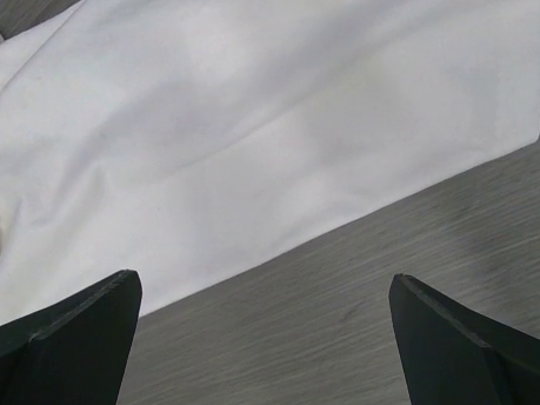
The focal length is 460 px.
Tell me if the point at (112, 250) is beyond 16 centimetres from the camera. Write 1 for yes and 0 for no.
1
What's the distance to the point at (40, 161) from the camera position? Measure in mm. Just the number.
373
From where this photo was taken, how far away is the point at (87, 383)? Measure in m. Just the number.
0.105
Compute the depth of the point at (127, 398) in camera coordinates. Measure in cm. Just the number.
43.7
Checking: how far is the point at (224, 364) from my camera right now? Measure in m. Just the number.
0.388
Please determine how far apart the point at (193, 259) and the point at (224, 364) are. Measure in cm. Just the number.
9.7
